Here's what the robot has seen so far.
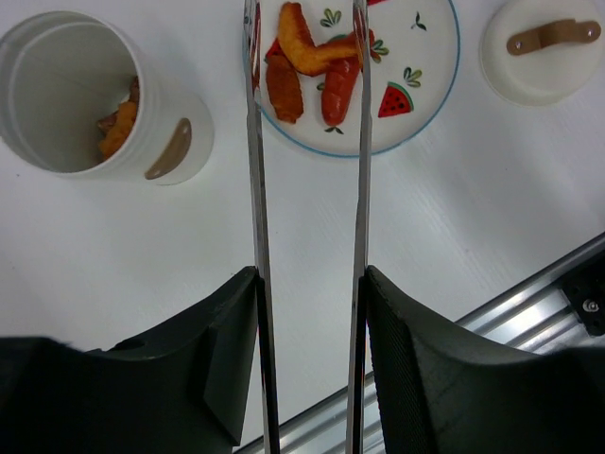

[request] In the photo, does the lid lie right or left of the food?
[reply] right
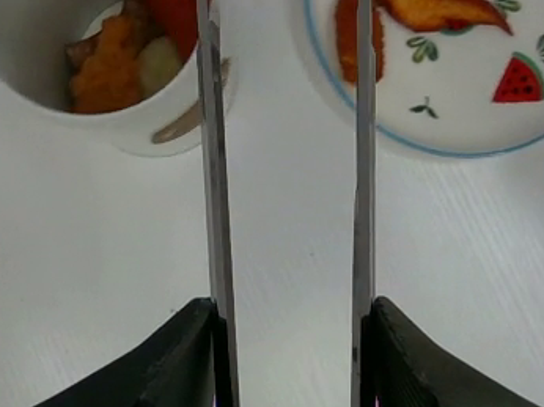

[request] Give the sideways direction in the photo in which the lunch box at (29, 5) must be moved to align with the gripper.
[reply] right
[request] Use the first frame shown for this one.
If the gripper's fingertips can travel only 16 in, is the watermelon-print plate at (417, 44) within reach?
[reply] yep
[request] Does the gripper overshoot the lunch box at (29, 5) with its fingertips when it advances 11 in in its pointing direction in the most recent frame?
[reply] yep
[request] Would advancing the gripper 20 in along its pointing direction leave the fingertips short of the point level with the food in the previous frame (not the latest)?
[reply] nope
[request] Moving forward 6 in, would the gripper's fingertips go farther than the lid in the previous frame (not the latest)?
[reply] nope
